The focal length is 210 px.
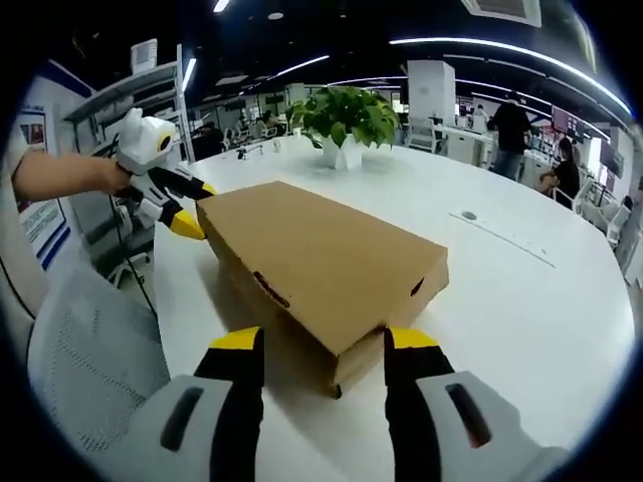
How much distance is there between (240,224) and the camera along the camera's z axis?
0.20 metres

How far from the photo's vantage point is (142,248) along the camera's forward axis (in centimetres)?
174.2

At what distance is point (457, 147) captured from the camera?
2.33m

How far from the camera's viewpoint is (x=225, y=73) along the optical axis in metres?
4.02

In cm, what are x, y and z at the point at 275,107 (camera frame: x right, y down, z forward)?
(-148.4, -413.9, 575.4)

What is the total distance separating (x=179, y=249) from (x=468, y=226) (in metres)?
0.61

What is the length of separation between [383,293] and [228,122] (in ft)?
23.28

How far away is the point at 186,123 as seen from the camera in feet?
5.00

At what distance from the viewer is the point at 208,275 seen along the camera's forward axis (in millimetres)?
306

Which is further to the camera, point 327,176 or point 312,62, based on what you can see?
point 312,62

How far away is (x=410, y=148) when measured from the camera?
9.704ft

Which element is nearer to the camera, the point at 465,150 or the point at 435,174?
the point at 435,174

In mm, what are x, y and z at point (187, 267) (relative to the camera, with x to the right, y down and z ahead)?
(-245, 55, 326)

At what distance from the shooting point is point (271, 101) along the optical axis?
221.24 inches

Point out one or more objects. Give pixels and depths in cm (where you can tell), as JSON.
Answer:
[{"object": "potted plant", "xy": [347, 122], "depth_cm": 56.8}, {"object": "grey mesh chair", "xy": [90, 352]}]

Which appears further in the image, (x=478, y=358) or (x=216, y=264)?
(x=216, y=264)

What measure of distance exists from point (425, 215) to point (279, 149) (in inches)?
36.62

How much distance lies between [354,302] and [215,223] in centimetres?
16.0
